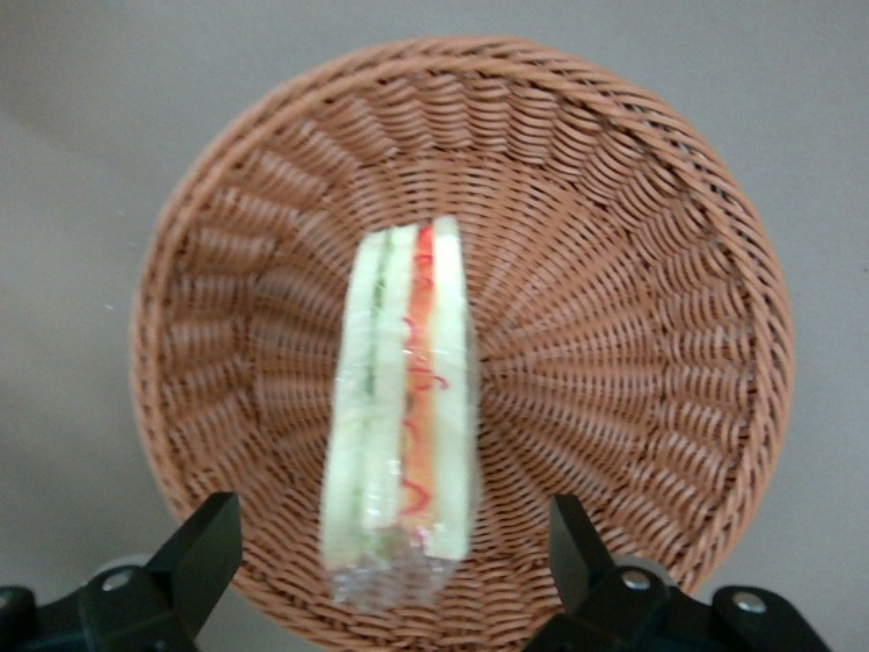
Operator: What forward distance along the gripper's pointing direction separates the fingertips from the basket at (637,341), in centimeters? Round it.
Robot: Looks like 11 centimeters.
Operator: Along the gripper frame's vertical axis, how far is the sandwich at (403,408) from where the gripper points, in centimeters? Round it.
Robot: Shift 2 centimeters up.
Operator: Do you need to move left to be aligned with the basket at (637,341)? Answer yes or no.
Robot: No
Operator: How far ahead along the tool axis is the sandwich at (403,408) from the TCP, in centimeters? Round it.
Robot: 3 centimeters ahead.
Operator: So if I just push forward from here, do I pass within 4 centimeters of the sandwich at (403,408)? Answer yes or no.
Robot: Yes
